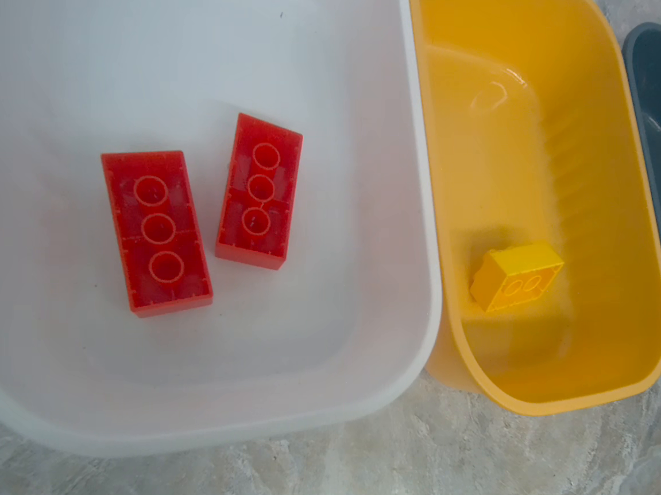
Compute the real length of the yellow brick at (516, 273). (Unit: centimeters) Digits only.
5.7
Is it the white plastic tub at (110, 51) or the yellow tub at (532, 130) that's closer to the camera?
white plastic tub
